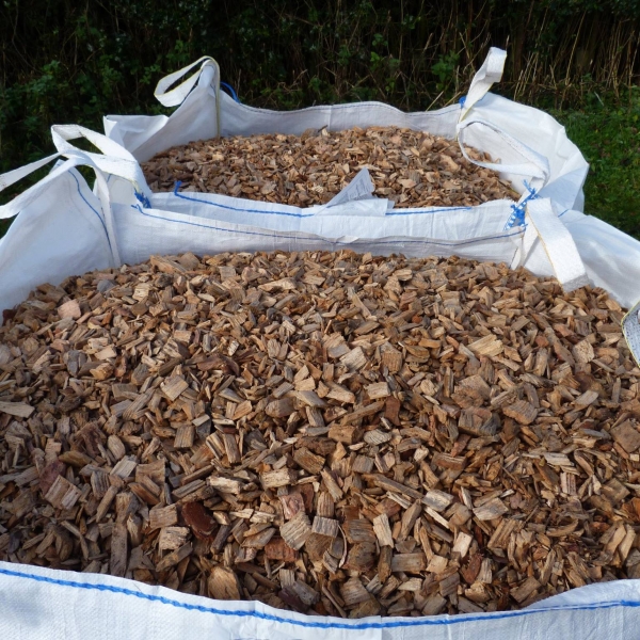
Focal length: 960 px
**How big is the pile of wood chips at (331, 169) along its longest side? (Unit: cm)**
85 centimeters.

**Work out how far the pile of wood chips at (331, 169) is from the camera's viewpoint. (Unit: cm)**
221 centimeters.

